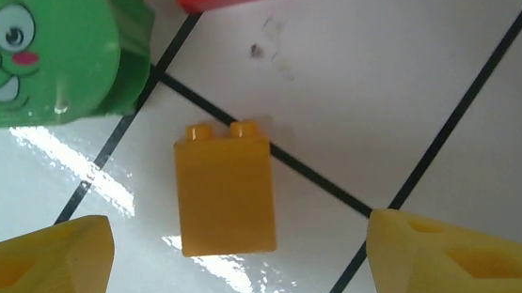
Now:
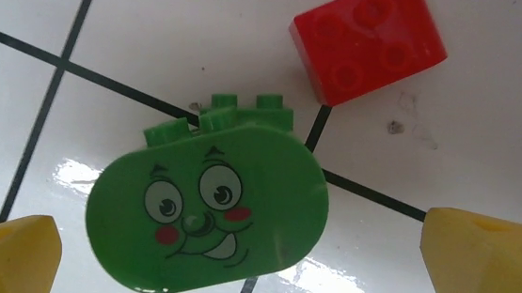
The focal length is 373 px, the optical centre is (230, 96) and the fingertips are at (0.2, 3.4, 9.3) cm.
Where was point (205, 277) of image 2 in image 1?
out of view
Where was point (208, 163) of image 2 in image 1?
[6, 1]
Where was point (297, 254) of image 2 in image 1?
[77, 107]
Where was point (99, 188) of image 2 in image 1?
out of view
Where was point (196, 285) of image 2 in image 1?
out of view
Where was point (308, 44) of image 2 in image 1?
out of view
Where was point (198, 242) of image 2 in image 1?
out of view
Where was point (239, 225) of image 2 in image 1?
[24, 70]
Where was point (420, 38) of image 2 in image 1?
out of view
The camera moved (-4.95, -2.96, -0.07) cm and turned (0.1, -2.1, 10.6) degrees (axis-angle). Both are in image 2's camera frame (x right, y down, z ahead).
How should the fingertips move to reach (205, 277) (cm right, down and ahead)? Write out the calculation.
Same point in image 1: out of view, so can't triangulate
Depth ≈ 9.4 cm
Right of the camera = (x - centre x) · depth / focal length = (205 - 230) · 9.4 / 373 = -0.6 cm
Down from the camera = (y - centre y) · depth / focal length = (277 - 96) · 9.4 / 373 = 4.6 cm
Offset = (right, down, depth) - fingertips = (-0.6, 4.6, 9.4) - (0.2, 3.4, 9.3) = (-0.8, 1.2, 0.1) cm
If I closed now, would that point be between the fingertips? maybe
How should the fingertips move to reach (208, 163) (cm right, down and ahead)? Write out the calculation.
Same point in image 1: (6, 1)
Lens distortion: small
With the camera's turn undone = (6, 1) rotated by (-0.1, 2.1, -10.6) degrees = (11, 44)
Disparity in x = 11 - 208 = -197 px
Pixels from centre = 11 - 230 = -219 px
Depth = (focal length · move right - pixels from centre · move ahead) / disparity = (373 · (-4.95) - (-219) · (-0.07)) / (-197) = (-1846.35 - 15.33) / (-197) = -1861.68 / (-197) = 9.5 cm
Right of the camera = (x - centre x) · depth / focal length = (208 - 230) · 9.5 / 373 = -0.6 cm
Down from the camera = (y - centre y) · depth / focal length = (163 - 96) · 9.5 / 373 = 1.7 cm
Offset = (right, down, depth) - fingertips = (-0.6, 1.7, 9.5) - (0.2, 3.4, 9.3) = (-0.8, -1.7, 0.2) cm
If I closed now, would that point be between the fingertips? maybe
